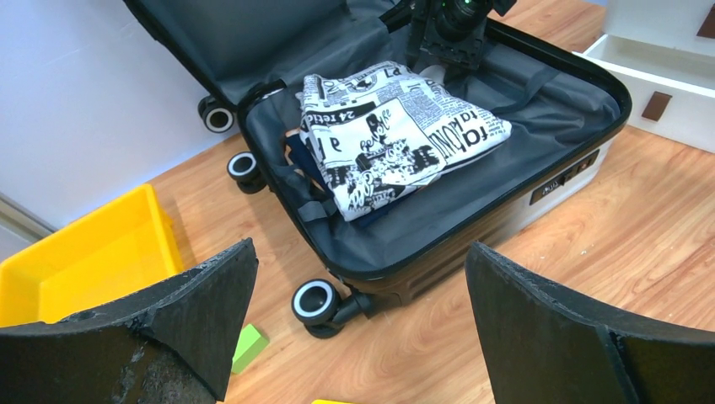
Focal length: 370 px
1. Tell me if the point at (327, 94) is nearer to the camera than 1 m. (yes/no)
Yes
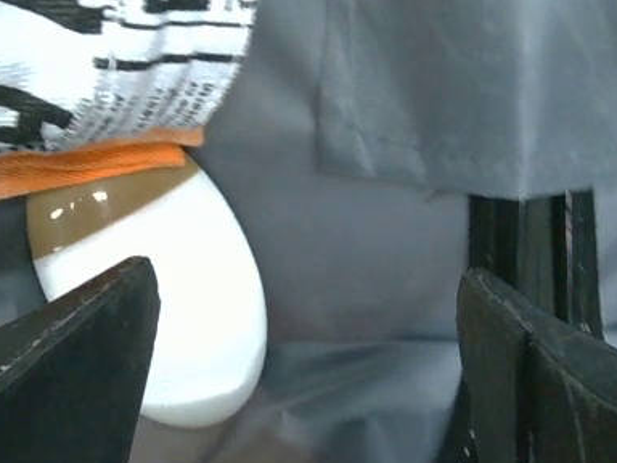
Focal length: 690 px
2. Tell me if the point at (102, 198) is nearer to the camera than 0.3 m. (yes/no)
Yes
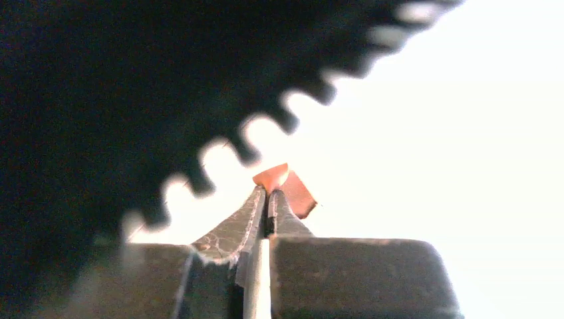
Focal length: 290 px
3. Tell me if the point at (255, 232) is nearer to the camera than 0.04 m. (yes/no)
No
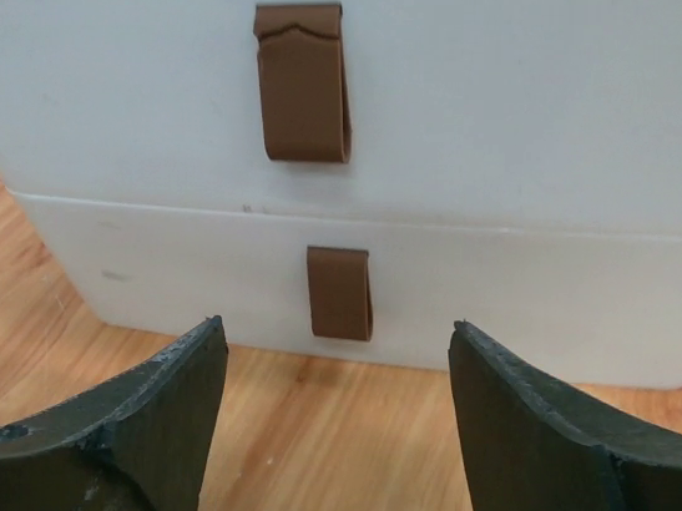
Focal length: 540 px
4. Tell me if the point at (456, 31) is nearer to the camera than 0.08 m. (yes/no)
No
